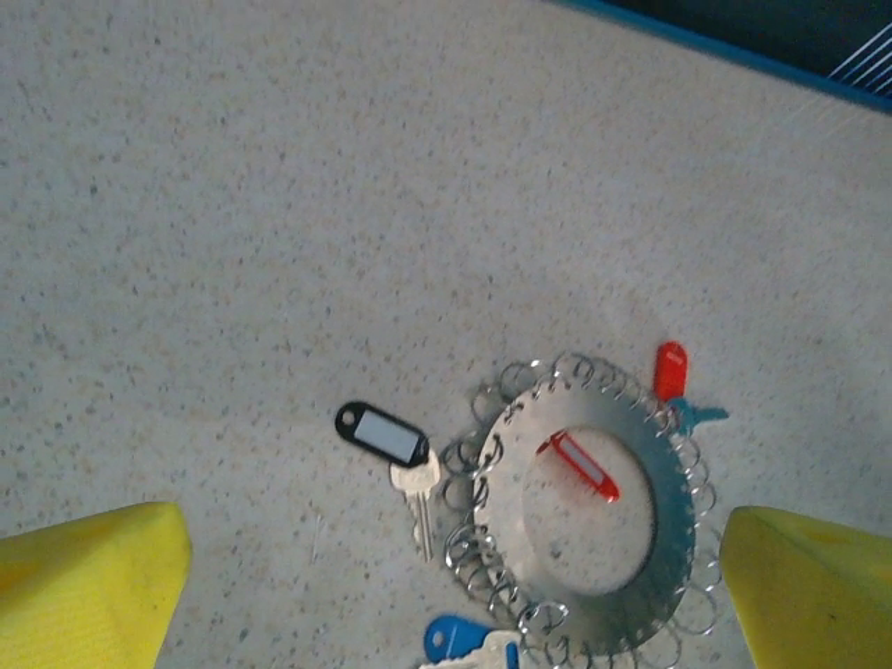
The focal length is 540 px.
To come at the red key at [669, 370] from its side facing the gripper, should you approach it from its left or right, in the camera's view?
left
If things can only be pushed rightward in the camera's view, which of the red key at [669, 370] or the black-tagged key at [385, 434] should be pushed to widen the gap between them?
the red key
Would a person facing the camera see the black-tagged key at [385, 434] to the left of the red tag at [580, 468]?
no
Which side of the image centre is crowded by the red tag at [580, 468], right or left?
right
